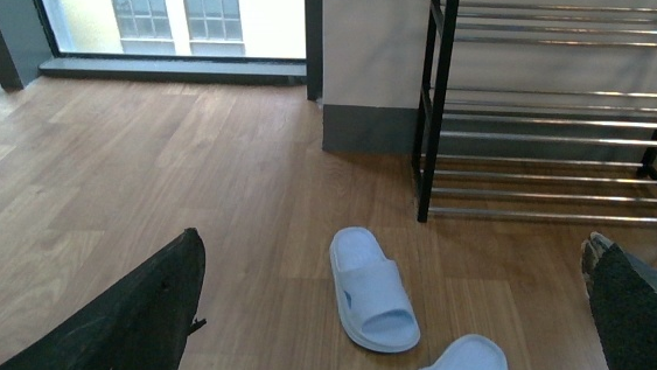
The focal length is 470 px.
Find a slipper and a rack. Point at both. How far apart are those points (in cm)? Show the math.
Slipper: at (377, 316), depth ~ 62.1 cm
Rack: at (479, 179), depth ~ 93.1 cm
Difference in the image plane ~ 27.6 cm
Depth difference = 93.1 - 62.1 = 31.0 cm
Straight-line distance = sqrt(difference in the image plane**2 + depth difference**2) = sqrt(27.6**2 + 31.0**2) = 41.5 cm
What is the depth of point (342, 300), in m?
0.654
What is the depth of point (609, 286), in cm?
8.8
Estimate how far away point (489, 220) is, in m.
0.837
